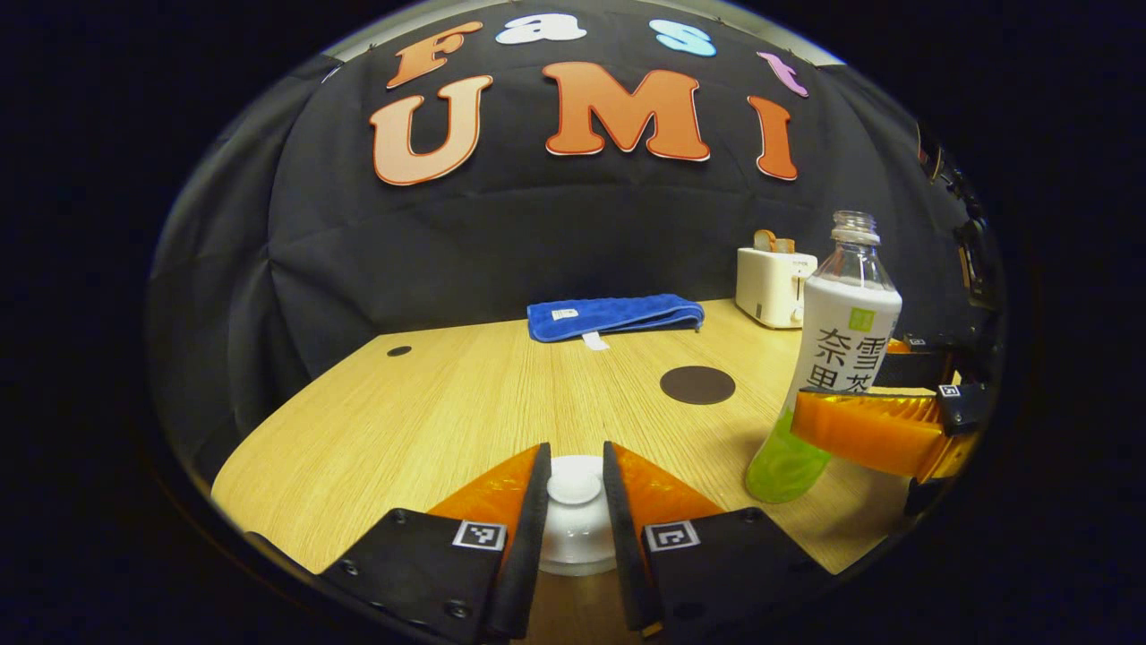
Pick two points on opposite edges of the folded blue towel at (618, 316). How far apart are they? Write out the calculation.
Physical span: about 35.1 cm
Opposite edges: (527, 324), (703, 309)
Span in the image = sqrt((703 - 527)^2 + (324 - 309)^2) = 177 px
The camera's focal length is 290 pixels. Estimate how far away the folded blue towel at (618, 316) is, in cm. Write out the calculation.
Distance from the camera = focal length * physical span / span in the image = 290 * 35.1 / 177 = 57.5 cm
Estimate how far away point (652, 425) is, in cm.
26.3
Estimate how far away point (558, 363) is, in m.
0.442
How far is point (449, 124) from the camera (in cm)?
42.0
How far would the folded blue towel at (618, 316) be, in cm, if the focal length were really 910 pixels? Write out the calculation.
Distance from the camera = focal length * physical span / span in the image = 910 * 35.1 / 177 = 180.5 cm
